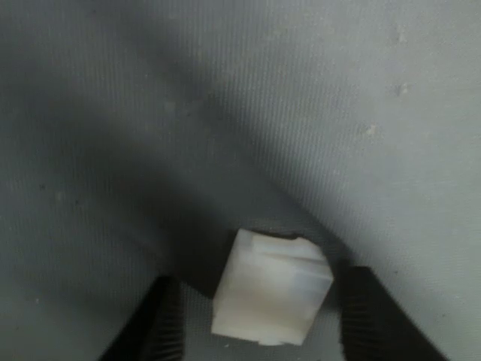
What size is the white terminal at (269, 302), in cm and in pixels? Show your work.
Real size ~ 2.7 cm
Endpoints: (260, 344), (285, 239)
Apparent size = sqrt((285 - 260)**2 + (344 - 239)**2) = 108 px
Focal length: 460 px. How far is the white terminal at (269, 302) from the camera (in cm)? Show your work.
Depth = focal length * real size / apparent size = 460 * 2.7 / 108 = 11.5 cm
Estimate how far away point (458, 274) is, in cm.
12.2
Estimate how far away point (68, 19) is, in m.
0.09
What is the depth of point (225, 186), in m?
0.11
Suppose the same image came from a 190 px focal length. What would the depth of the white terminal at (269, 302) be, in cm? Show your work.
Depth = focal length * real size / apparent size = 190 * 2.7 / 108 = 4.8 cm
